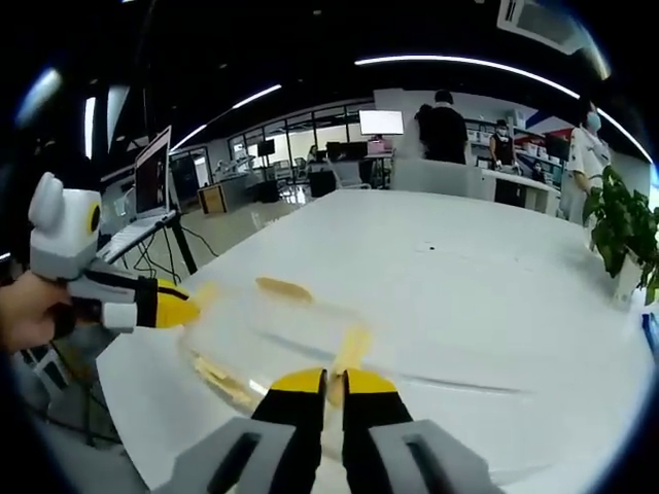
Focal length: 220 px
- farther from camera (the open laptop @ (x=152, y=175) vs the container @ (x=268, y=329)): the open laptop
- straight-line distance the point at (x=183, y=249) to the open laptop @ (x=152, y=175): 290 millimeters
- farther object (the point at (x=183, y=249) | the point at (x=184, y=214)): the point at (x=184, y=214)
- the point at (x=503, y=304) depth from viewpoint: 254 millimeters
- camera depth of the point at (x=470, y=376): 175 millimeters
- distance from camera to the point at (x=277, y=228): 649 millimeters
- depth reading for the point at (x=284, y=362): 215 millimeters
